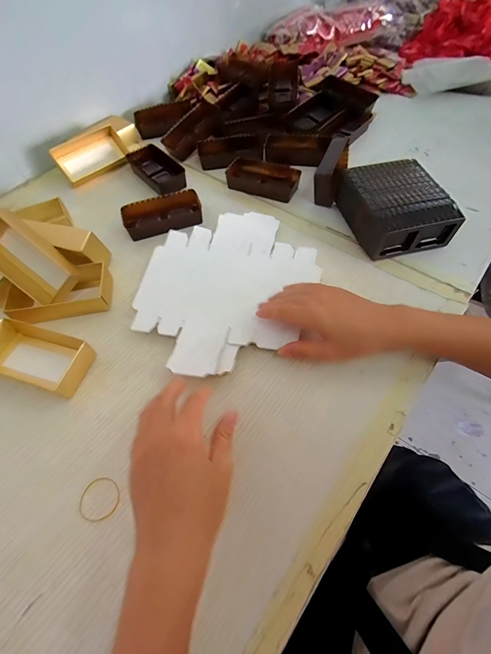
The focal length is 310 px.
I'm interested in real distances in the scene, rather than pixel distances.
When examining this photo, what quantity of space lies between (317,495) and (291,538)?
0.135 ft

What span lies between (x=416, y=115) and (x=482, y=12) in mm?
407

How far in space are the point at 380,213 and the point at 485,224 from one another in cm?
19.5

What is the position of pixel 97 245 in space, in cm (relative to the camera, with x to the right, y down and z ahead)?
(-19.3, -10.6, 40.2)

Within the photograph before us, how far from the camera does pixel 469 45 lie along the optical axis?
0.716 m

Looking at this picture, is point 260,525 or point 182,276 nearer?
point 260,525

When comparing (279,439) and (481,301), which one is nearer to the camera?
(279,439)

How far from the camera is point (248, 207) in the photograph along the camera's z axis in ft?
1.615

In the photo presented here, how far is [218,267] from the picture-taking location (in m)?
0.404

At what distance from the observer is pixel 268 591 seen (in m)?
0.240

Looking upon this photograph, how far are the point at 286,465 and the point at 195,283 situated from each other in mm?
236

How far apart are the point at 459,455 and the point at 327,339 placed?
0.937 m

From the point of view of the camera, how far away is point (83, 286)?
41.9 cm

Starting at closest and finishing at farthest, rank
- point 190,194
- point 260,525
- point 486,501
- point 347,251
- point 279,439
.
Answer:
point 260,525 → point 279,439 → point 347,251 → point 190,194 → point 486,501

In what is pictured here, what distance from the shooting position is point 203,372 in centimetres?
31.4

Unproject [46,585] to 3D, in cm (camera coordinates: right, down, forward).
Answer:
(-17.0, 22.1, 26.4)

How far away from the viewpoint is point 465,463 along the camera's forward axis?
0.929m

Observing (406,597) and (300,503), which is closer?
(300,503)

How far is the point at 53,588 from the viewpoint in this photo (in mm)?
264

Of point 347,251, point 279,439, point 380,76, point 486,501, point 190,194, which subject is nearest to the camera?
point 279,439

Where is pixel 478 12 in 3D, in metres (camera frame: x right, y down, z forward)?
(0.545, -0.739, 0.726)

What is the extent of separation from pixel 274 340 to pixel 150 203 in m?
0.301

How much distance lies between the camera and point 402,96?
0.664 metres
